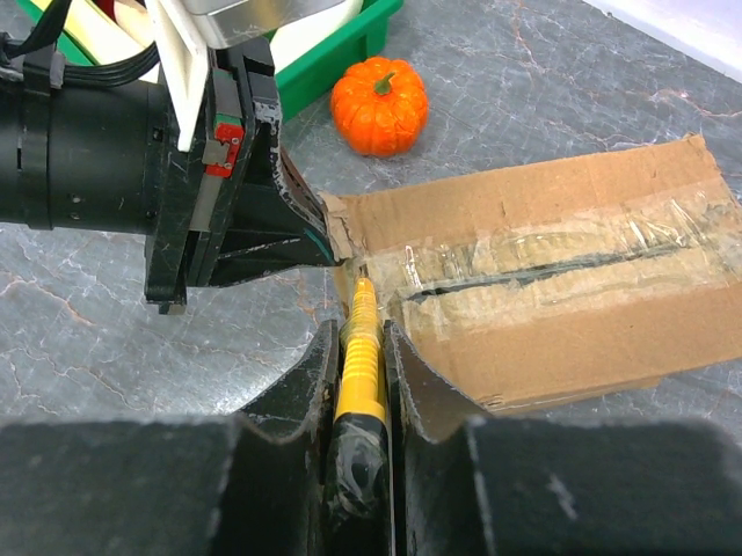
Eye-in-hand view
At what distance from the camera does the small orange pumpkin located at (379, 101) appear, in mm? 347
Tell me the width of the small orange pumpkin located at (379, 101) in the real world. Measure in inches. 3.0
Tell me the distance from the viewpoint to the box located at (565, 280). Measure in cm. 21.5
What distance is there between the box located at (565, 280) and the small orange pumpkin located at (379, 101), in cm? 20.8
